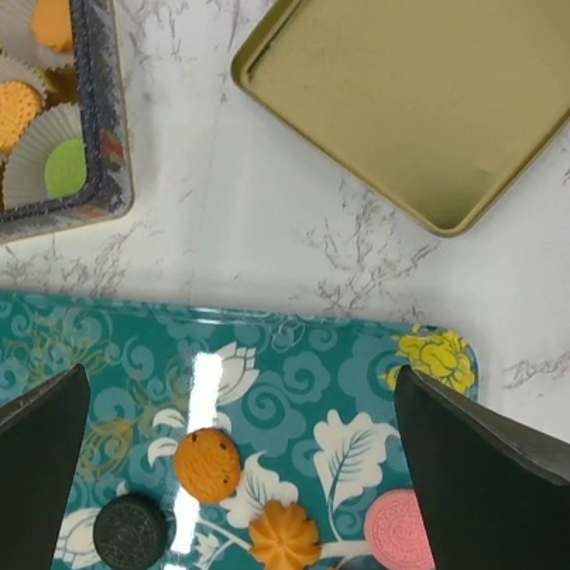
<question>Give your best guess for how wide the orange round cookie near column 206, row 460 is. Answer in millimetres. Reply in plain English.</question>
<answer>That'd be about 40 mm.</answer>
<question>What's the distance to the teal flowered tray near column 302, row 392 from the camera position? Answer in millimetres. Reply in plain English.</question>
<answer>It's about 320 mm away.</answer>
